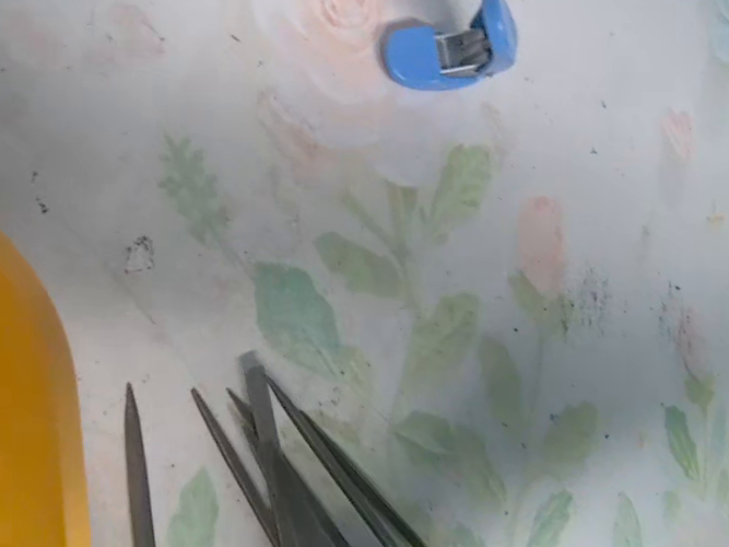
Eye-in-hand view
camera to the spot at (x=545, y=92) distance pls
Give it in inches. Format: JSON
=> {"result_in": 16.2}
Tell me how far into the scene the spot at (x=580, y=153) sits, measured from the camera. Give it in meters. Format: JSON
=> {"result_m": 0.430}
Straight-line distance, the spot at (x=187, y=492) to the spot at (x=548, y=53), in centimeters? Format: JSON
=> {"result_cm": 30.0}
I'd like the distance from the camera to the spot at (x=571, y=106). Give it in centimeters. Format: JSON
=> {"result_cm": 42.9}
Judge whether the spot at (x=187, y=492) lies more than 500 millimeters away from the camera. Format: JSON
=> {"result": false}
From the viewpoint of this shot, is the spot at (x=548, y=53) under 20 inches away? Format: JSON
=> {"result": true}
